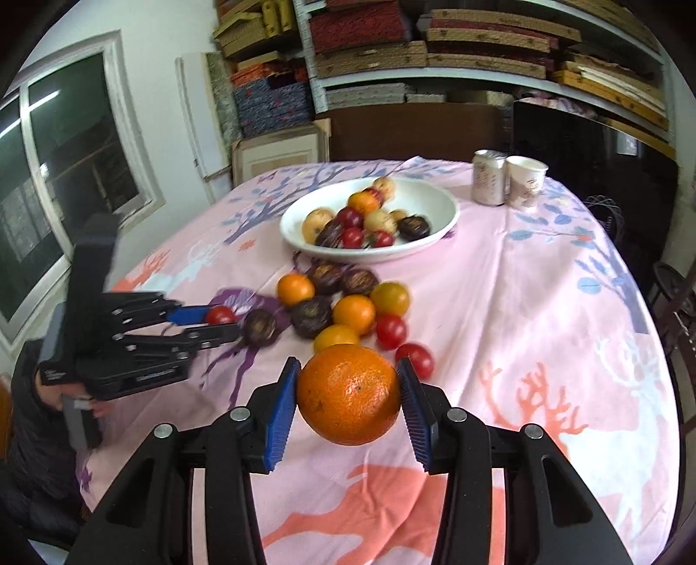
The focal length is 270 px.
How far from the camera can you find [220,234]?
0.46 meters

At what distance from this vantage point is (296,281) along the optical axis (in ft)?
0.87

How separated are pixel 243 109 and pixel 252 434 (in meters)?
1.82

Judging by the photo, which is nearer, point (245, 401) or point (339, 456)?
point (339, 456)

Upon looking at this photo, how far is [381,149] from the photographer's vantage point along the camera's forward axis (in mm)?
1118

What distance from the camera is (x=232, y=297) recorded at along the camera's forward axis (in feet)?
1.03

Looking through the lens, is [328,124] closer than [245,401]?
No

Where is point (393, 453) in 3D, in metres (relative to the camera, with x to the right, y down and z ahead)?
(0.029, 0.105, 0.156)

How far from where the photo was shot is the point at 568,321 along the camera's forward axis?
19.6 centimetres

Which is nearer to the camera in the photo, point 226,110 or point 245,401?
point 245,401

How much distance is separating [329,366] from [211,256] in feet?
1.27

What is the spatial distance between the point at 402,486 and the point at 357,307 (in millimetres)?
146

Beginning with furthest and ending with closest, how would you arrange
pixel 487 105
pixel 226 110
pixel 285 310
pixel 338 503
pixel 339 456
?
pixel 226 110 > pixel 487 105 > pixel 285 310 > pixel 339 456 > pixel 338 503

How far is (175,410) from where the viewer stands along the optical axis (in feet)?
0.65

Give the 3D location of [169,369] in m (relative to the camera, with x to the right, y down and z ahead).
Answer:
(-0.115, 0.047, 0.138)

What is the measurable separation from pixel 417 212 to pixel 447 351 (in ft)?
0.83

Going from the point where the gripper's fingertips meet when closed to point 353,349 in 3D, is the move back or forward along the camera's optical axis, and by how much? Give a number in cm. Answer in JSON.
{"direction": "back", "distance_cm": 2.2}

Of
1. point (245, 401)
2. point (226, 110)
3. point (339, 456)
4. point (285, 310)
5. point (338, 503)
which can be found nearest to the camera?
point (338, 503)

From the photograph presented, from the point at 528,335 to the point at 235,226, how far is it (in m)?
0.50

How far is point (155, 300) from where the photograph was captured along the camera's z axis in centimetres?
19.9

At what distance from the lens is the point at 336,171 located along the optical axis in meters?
0.62

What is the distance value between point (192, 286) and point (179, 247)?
170mm

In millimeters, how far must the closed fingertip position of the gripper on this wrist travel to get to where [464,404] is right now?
103

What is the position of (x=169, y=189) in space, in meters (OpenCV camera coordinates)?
(-0.971, -0.577, 1.119)

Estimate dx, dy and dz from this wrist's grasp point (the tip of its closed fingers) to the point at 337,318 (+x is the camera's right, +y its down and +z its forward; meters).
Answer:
(-0.012, -0.017, 0.102)

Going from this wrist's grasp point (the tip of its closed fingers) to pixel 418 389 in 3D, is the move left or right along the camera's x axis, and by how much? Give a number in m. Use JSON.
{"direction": "right", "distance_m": 0.023}

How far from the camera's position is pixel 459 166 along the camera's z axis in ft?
1.80
